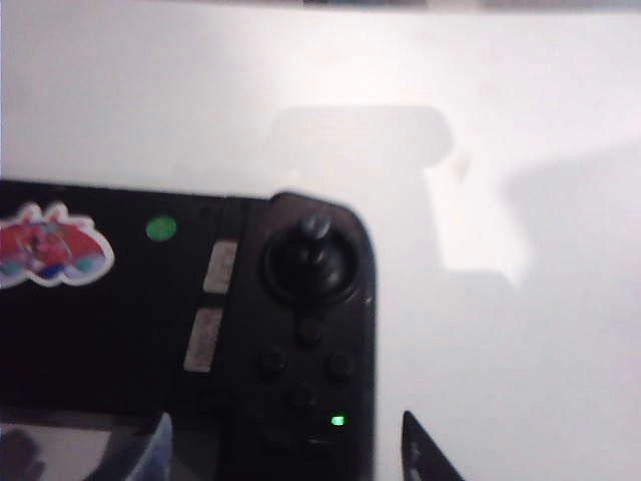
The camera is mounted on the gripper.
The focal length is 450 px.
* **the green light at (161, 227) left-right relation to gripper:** Left.
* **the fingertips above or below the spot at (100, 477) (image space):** Above.
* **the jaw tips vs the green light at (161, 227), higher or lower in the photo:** Lower.
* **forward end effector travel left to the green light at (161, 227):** 0.07 metres.
